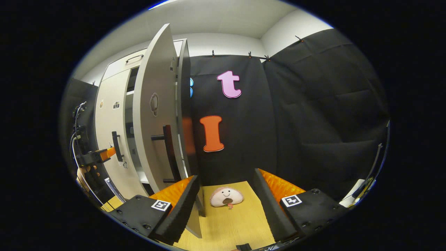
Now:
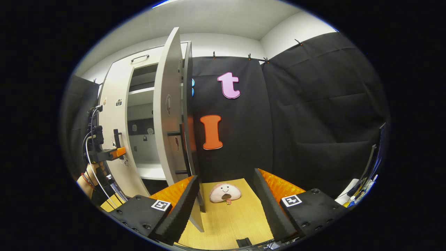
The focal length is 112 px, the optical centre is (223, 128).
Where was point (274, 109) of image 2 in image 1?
[277, 108]
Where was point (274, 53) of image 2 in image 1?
[275, 51]
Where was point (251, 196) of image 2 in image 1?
[253, 200]
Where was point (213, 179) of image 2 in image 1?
[214, 182]
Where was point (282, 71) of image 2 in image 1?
[285, 69]
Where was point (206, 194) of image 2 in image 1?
[207, 198]
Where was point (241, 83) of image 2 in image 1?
[242, 81]
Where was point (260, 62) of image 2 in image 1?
[261, 60]
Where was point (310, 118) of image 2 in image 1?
[315, 117]
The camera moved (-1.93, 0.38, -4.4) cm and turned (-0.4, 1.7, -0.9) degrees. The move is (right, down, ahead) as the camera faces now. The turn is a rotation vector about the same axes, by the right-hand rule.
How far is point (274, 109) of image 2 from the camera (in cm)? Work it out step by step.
In image 1: (277, 108)
Lens distortion: too large to triangulate
Estimated depth ≈ 95.4 cm
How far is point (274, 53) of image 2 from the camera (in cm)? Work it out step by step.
In image 1: (275, 51)
Lens distortion: too large to triangulate
Estimated depth ≈ 135.0 cm
